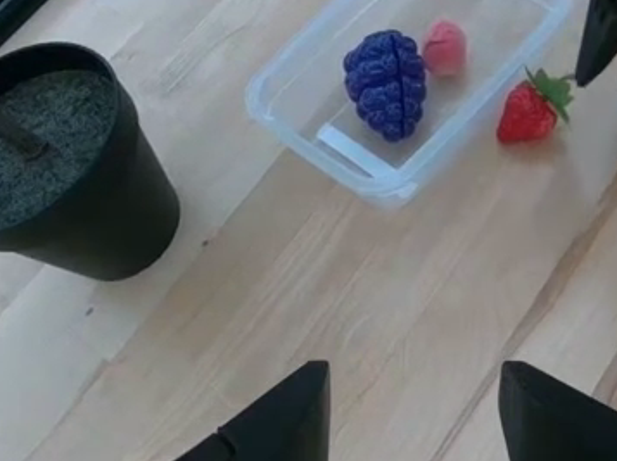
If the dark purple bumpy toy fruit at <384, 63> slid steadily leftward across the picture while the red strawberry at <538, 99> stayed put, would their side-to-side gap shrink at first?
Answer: no
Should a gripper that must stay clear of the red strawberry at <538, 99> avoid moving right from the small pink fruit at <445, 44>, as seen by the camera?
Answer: yes
